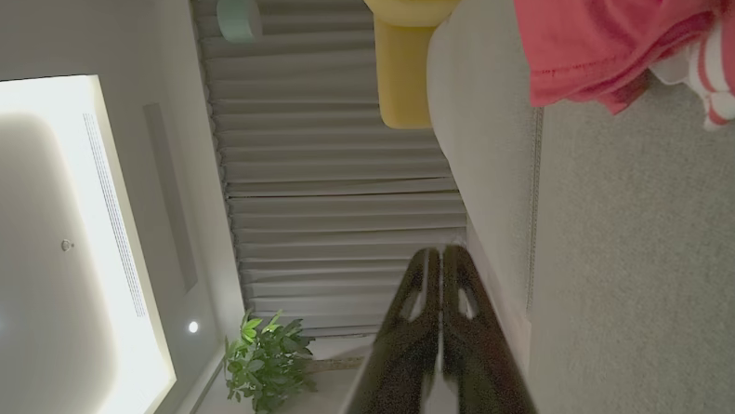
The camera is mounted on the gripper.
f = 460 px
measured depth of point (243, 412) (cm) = 350
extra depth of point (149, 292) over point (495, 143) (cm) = 246
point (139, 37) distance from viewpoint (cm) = 347
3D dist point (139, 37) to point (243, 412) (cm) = 278
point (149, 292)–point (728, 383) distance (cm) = 339
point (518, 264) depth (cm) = 63
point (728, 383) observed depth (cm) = 14
